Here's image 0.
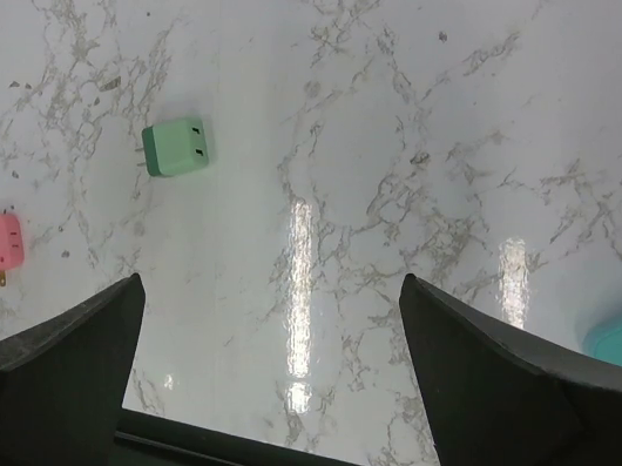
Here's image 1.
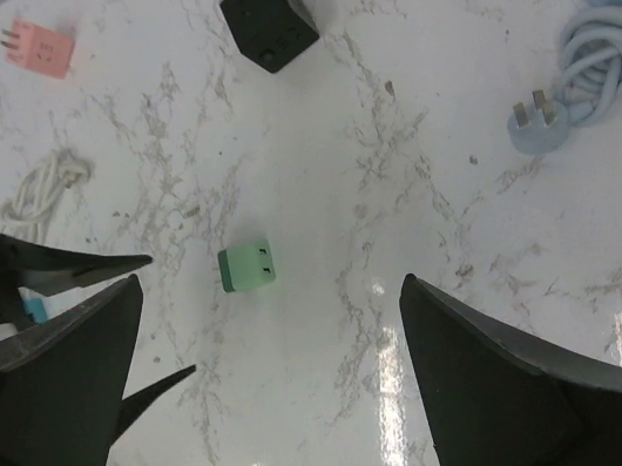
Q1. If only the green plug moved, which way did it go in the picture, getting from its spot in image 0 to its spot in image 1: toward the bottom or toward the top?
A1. toward the bottom

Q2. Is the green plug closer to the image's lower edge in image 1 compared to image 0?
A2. yes

